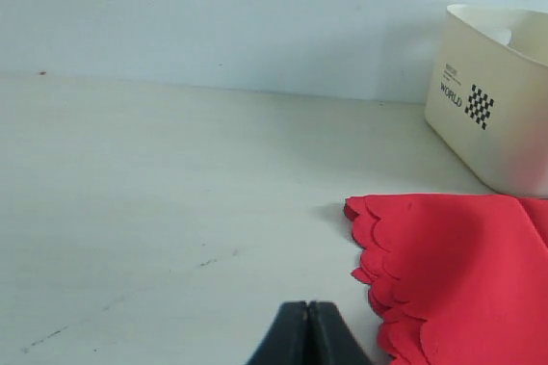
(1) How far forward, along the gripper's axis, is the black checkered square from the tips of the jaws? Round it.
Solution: 0.40 meters
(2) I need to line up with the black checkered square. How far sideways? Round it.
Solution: 0.18 meters right
